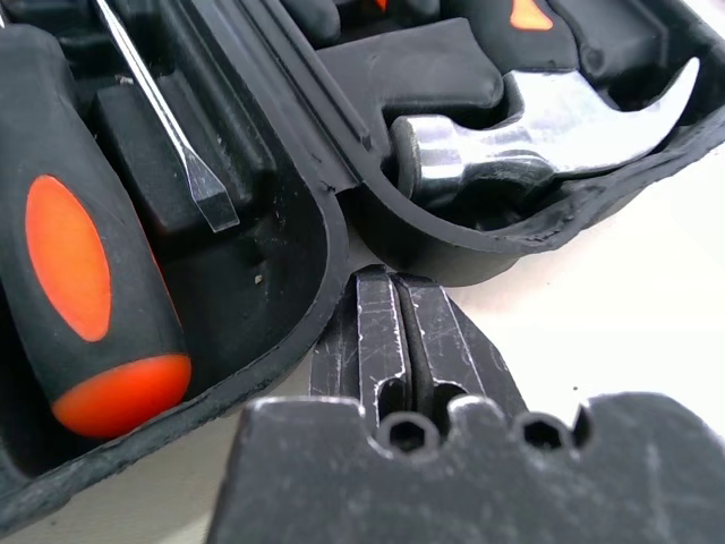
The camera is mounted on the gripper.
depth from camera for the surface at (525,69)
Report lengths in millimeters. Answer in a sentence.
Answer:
The distance from the camera to the surface at (525,69) is 126 millimeters.
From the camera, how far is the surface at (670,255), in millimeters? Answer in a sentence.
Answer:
The surface at (670,255) lies at roughly 134 millimeters from the camera.
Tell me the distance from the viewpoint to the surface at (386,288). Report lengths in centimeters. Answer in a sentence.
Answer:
The distance between the lens and the surface at (386,288) is 8.5 centimeters.
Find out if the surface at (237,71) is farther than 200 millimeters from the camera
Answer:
no
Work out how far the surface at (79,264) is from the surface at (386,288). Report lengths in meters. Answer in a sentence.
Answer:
The straight-line distance between the surface at (79,264) and the surface at (386,288) is 0.054 meters.
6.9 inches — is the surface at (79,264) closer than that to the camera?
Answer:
yes
